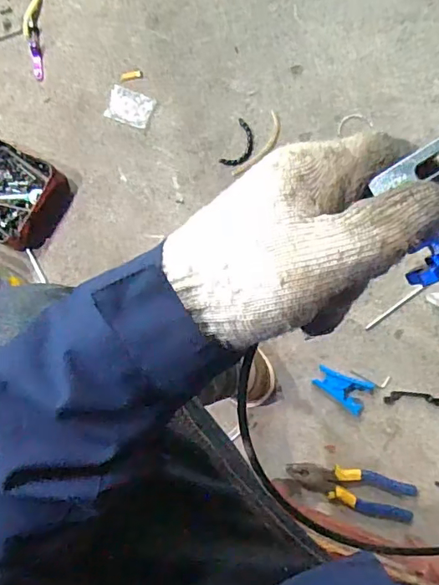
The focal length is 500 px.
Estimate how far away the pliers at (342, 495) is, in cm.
76.8
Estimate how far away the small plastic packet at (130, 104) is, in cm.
86.4
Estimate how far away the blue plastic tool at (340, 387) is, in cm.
78.3
